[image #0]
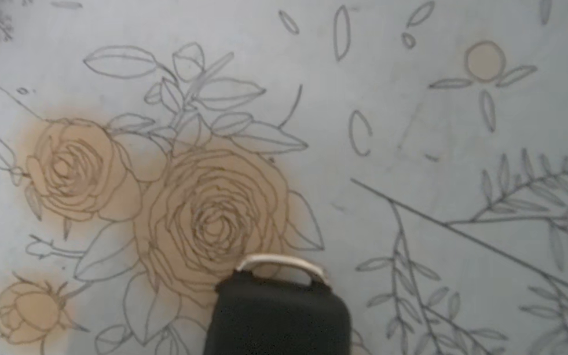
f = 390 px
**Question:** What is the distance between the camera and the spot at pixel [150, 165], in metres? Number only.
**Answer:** 0.101

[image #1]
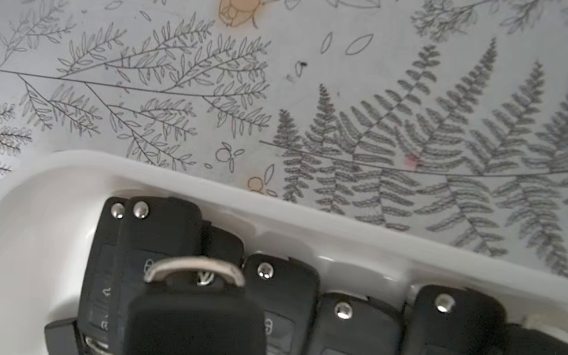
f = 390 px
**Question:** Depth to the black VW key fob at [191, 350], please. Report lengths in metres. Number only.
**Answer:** 0.078

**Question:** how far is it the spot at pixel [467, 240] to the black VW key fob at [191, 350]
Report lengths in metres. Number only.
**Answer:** 0.138

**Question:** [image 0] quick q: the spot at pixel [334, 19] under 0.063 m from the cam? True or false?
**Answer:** false

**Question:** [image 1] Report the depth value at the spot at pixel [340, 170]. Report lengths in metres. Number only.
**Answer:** 0.183

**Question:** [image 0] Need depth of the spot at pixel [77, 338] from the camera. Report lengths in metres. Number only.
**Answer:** 0.095

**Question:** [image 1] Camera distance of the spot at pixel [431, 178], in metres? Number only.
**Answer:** 0.183

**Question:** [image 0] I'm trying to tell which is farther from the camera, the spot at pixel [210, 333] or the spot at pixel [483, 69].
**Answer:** spot at pixel [483, 69]

